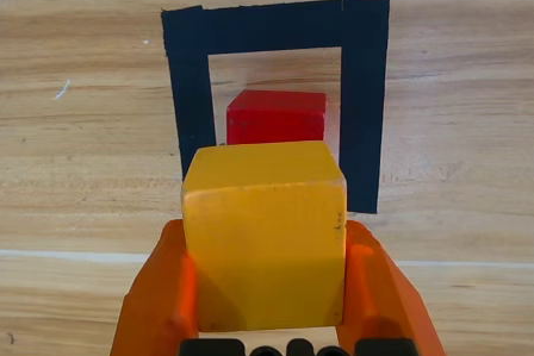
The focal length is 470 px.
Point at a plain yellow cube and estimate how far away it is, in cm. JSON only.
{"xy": [264, 204], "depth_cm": 11.4}
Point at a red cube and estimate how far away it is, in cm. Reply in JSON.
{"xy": [261, 117], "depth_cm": 18.7}
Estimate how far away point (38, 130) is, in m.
0.252
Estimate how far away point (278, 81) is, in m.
0.221
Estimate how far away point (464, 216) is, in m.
0.234
